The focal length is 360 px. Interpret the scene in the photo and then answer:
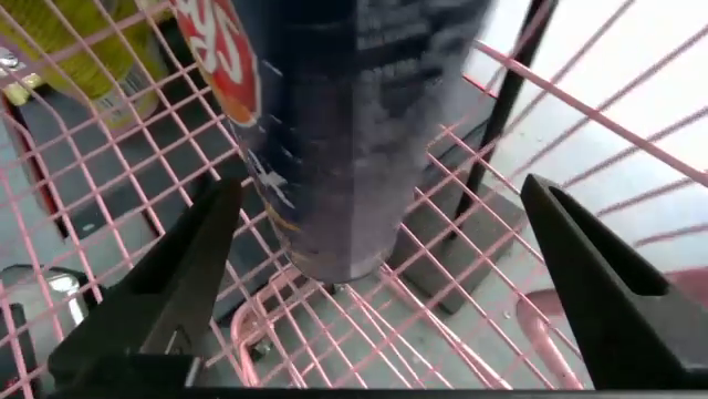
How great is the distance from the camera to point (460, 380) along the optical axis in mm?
689

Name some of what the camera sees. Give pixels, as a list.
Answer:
- can (354,132)

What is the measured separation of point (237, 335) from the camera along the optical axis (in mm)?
612
